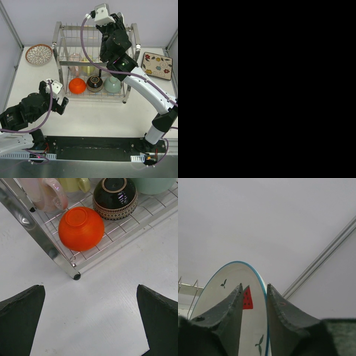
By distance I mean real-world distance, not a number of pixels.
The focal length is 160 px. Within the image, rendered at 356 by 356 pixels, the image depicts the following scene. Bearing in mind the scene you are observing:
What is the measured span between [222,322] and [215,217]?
1.547ft

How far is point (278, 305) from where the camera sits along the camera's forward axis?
9.2cm

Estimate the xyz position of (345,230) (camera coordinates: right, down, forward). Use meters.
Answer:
(0.317, -0.149, 0.668)

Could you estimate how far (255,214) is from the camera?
516 millimetres

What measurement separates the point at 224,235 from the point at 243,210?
0.10 meters

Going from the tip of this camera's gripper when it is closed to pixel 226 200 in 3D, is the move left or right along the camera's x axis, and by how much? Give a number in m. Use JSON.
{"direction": "left", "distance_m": 0.107}

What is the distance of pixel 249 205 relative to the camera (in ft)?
1.61

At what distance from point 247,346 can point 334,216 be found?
0.60m

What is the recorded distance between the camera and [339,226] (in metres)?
0.66

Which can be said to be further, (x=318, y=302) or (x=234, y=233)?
(x=318, y=302)

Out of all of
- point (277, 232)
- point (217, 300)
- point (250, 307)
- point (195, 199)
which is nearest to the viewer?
point (250, 307)

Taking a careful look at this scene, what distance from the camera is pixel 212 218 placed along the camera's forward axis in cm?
47.9

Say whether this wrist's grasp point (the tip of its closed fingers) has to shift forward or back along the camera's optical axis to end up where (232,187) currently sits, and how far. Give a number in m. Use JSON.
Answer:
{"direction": "forward", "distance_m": 0.294}

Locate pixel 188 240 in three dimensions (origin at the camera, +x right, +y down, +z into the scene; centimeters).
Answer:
(-25.5, -8.4, 49.9)

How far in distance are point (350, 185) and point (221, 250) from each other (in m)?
0.50

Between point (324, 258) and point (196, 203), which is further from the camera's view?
point (324, 258)

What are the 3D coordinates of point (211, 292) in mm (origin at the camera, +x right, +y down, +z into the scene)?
(-90, 41, 251)

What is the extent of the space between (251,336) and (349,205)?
629 millimetres

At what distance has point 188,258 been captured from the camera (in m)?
0.54

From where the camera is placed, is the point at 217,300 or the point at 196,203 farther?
the point at 196,203

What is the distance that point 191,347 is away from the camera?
37mm

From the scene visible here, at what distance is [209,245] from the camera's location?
53.4cm

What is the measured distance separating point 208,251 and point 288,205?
31.2 centimetres

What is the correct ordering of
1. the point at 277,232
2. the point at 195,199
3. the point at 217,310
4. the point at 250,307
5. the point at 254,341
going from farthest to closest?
the point at 277,232 → the point at 195,199 → the point at 250,307 → the point at 254,341 → the point at 217,310

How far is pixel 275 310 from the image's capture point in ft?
0.29

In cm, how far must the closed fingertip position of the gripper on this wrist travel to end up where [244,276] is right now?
5.6

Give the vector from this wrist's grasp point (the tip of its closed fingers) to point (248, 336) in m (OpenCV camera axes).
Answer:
(-0.008, 0.054, 0.017)
